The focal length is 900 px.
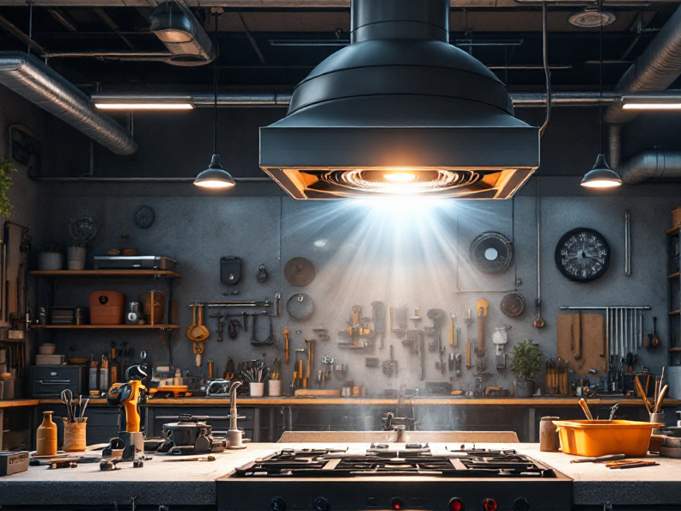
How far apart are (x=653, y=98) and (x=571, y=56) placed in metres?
1.47

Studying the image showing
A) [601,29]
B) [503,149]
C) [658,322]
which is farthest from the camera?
[658,322]

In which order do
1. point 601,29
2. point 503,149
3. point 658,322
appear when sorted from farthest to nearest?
1. point 658,322
2. point 601,29
3. point 503,149

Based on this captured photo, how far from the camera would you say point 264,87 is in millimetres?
8898

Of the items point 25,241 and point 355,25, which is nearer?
point 355,25

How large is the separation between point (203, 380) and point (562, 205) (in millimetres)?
3798

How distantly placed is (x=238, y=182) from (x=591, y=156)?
3.45 meters

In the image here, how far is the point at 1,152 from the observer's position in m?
8.04

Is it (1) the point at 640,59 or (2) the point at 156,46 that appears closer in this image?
(1) the point at 640,59

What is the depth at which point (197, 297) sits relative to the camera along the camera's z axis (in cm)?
882

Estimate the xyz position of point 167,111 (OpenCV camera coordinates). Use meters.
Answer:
(-1.67, -1.40, 8.92)

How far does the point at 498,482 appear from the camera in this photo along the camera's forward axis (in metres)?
3.16

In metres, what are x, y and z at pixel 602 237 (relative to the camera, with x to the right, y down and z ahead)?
(2.51, -0.17, 8.50)

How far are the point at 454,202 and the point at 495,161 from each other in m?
5.56

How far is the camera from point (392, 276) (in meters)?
8.66

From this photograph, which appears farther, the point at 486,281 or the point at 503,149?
the point at 486,281

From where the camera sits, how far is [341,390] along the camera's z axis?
27.3ft

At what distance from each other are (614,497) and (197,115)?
6740 millimetres

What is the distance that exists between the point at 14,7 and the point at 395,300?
162 inches

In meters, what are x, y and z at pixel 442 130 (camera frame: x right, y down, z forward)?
(0.37, -0.46, 3.27)

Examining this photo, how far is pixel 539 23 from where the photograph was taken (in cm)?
752

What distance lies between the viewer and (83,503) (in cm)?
323

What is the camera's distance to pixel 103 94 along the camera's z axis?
7.23 m
